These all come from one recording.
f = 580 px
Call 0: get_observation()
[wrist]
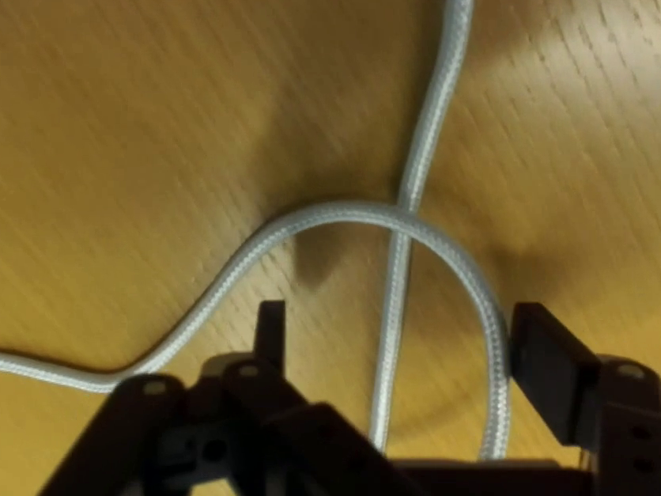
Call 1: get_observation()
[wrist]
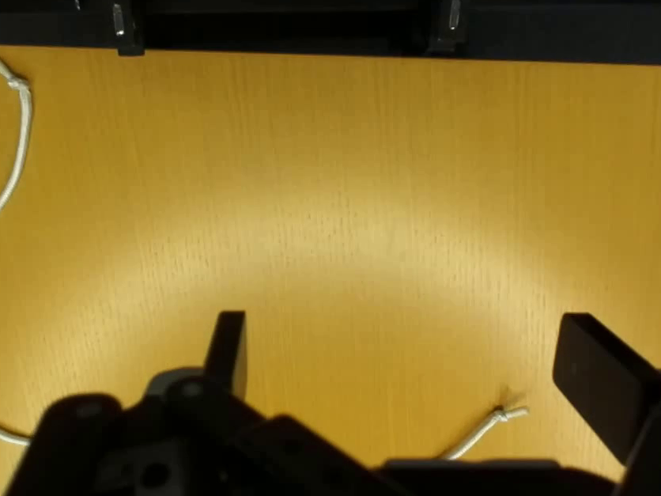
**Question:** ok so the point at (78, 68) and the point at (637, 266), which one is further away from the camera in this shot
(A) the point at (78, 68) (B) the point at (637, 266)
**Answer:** B

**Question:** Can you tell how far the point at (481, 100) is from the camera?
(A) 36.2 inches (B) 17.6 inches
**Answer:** B

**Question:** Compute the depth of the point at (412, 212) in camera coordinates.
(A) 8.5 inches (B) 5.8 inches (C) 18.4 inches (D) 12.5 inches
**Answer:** C

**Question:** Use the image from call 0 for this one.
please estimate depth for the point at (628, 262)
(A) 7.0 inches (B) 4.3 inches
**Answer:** A

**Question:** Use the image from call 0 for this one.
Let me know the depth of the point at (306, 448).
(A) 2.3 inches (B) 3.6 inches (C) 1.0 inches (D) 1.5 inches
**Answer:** B

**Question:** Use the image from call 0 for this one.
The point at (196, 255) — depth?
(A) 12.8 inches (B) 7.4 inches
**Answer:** B

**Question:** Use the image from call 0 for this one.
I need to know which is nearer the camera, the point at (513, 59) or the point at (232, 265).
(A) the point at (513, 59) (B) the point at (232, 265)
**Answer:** A

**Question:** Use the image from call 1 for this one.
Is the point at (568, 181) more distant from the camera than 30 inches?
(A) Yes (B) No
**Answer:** B

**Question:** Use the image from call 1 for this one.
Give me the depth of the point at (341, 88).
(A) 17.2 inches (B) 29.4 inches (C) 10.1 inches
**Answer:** A

